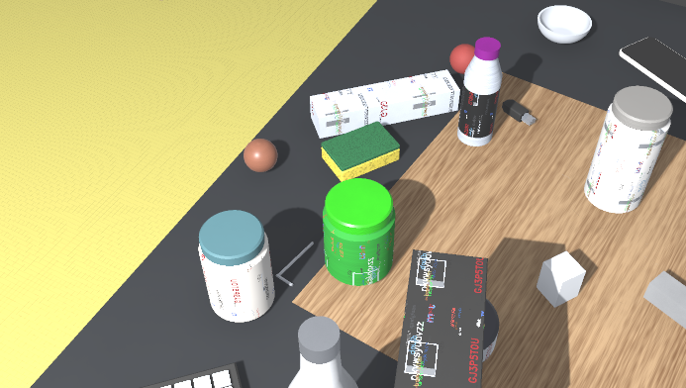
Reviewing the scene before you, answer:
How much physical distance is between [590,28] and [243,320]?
0.691m

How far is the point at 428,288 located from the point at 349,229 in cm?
19.6

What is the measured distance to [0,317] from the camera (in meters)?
1.676

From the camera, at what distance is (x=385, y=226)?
2.691 ft

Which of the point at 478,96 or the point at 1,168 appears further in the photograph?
the point at 1,168

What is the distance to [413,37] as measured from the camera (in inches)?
47.24

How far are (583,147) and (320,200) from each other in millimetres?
355

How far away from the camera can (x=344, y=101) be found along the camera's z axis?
40.88 inches

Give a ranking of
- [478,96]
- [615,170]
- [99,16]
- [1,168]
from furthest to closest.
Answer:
[99,16] > [1,168] > [478,96] > [615,170]

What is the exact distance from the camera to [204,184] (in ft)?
6.374

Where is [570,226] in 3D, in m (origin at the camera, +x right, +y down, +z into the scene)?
(0.272, 0.038, 0.931)

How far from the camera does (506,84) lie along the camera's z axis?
1.117 m

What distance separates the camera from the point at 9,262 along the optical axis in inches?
70.03

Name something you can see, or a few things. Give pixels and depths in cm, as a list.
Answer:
- jar (237, 265): 77.4 cm
- box (384, 103): 103.5 cm
- sponge (360, 150): 98.8 cm

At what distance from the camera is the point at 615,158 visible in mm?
883

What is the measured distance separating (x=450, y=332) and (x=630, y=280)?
0.369 m

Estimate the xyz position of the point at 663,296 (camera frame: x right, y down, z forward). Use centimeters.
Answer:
(34.3, 11.0, 83.2)
